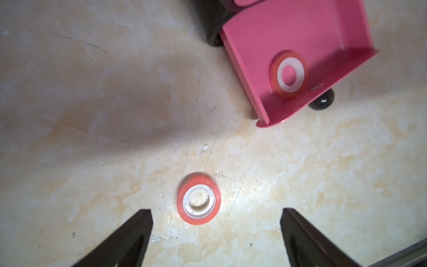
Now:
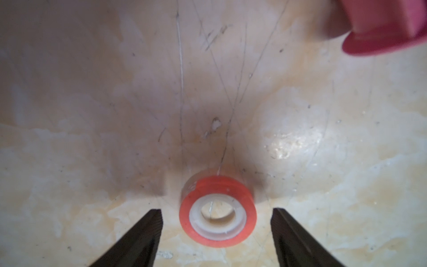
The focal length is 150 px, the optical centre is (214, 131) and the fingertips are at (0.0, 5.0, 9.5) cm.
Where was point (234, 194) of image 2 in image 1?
[211, 185]
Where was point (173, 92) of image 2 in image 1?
[187, 129]
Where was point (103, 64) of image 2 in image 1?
[157, 111]
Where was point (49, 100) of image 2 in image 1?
[117, 122]
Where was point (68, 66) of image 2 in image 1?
[137, 108]
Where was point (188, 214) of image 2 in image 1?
[182, 199]
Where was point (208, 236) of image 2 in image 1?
[191, 216]
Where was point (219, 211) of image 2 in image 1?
[199, 201]
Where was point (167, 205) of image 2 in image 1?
[168, 195]
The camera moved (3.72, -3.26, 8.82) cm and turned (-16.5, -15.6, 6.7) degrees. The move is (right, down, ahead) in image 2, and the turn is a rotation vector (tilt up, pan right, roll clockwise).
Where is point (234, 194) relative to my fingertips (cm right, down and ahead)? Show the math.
Same point in image 1: (211, 185)
Lens distortion: small
Corrected for the turn = (211, 185) rotated by (16.5, 15.6, -6.7) degrees = (256, 138)
Disparity in y = 138 - 194 = -56 px
Pixels from centre = 138 - 131 = 7 px
Depth = (focal length · move down - pixels from centre · move ahead) / disparity = (150 · (-3.26) - 7 · 8.82) / (-56) = (-489 - 61.74) / (-56) = -550.74 / (-56) = 9.8 cm
Right of the camera ≈ 1.3 cm
Down from the camera ≈ 3.8 cm
Offset = (right, down, depth) - fingertips = (1.3, 3.8, 9.8) - (0.0, 5.0, 9.5) = (1.3, -1.2, 0.3) cm
If I closed now, would that point be between the fingertips? maybe
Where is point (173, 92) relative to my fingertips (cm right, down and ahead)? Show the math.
Same point in image 1: (187, 129)
Lens distortion: small
Corrected for the turn = (187, 129) rotated by (16.5, 15.6, -6.7) degrees = (225, 85)
Disparity in x = 225 - 173 = 52 px
Pixels from centre = 225 - 214 = 11 px
Depth = (focal length · move right - pixels from centre · move ahead) / disparity = (150 · 3.72 - 11 · 8.82) / 52 = (558 - 97.02) / 52 = 460.98 / 52 = 8.9 cm
Right of the camera = (x - centre x) · depth / focal length = (173 - 214) · 8.9 / 150 = -2.4 cm
Down from the camera = (y - centre y) · depth / focal length = (92 - 131) · 8.9 / 150 = -2.3 cm
Offset = (right, down, depth) - fingertips = (-2.4, -2.3, 8.9) - (0.0, 5.0, 9.5) = (-2.4, -7.3, -0.6) cm
If I closed now, would that point be between the fingertips? no
